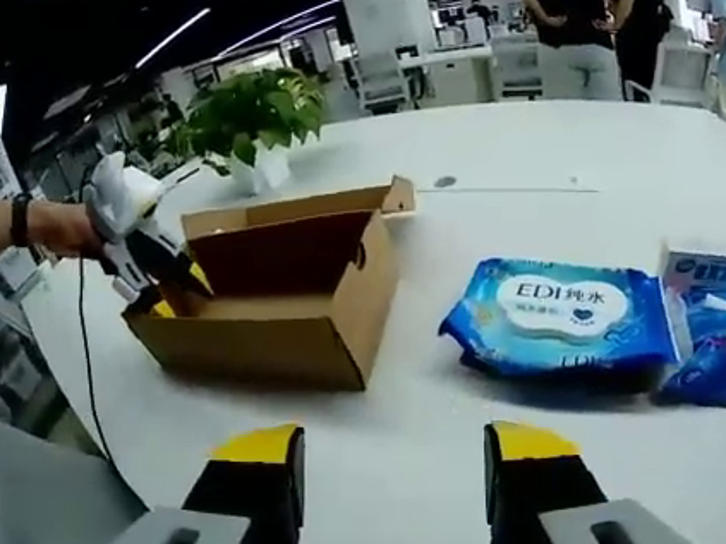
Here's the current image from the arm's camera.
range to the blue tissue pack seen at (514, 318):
26.2 cm
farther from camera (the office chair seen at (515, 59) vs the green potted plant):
the office chair
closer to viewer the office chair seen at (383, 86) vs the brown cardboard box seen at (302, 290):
the brown cardboard box
